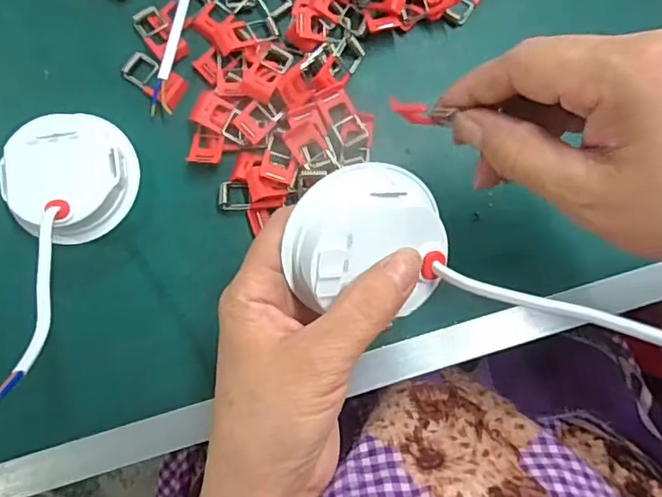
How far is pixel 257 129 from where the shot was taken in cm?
30.5

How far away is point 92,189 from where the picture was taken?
0.948ft

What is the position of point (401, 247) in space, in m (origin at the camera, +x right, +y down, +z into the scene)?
(0.028, -0.001, 0.227)

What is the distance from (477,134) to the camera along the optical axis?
21.6 centimetres

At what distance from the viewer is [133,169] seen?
0.312 meters

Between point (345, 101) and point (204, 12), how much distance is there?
0.097 metres

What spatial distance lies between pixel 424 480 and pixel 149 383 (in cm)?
16.0

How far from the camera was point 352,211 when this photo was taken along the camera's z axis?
0.711 feet

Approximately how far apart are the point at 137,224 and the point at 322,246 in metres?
0.140

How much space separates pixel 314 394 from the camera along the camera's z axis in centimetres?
20.7

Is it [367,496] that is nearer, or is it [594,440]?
[367,496]

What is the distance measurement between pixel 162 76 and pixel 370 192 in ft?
0.513

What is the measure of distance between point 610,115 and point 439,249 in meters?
0.083

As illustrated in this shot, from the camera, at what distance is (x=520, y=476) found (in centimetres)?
30.8

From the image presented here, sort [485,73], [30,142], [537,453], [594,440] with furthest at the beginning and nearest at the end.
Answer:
[594,440]
[537,453]
[30,142]
[485,73]

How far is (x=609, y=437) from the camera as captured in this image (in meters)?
0.378

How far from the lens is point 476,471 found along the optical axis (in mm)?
311

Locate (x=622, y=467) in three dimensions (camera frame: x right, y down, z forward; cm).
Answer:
(18.7, 14.0, 37.0)

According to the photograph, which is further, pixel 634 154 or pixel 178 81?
pixel 178 81

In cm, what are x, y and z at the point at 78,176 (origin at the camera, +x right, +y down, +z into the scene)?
(-13.2, -3.8, 28.9)

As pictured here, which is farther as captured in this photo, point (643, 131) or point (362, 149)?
point (362, 149)

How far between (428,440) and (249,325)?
6.15 inches

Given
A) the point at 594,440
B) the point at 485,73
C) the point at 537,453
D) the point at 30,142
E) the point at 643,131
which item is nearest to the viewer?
the point at 643,131
